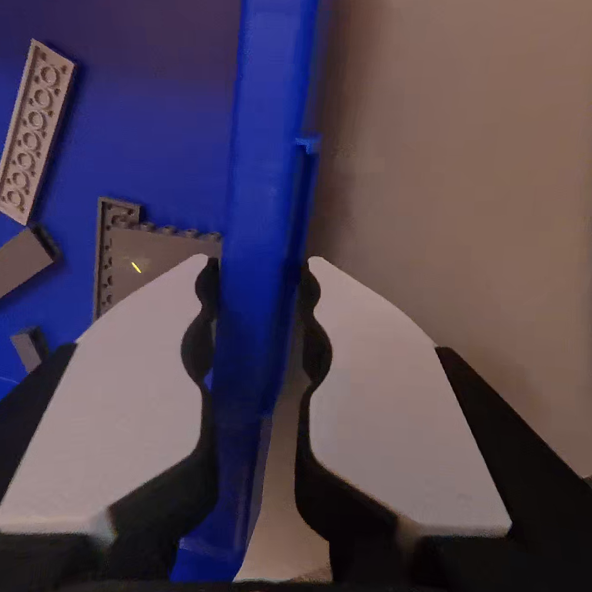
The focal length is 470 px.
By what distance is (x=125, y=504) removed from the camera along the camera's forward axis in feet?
0.206

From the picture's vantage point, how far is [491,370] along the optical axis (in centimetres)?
17.2

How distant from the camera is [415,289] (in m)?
0.166

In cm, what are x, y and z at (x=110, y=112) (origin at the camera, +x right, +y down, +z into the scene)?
(-6.4, -6.3, 15.7)

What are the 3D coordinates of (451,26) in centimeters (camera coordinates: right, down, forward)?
(4.2, -7.5, 13.5)

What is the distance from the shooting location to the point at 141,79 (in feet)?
0.495

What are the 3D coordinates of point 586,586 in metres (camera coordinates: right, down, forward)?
(0.034, 0.035, 0.060)

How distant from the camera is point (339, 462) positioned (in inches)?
2.81

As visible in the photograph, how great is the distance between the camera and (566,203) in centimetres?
14.7

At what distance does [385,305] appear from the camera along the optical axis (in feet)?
0.356

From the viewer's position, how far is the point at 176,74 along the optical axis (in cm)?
14.9

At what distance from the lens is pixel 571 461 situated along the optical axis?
0.179 metres
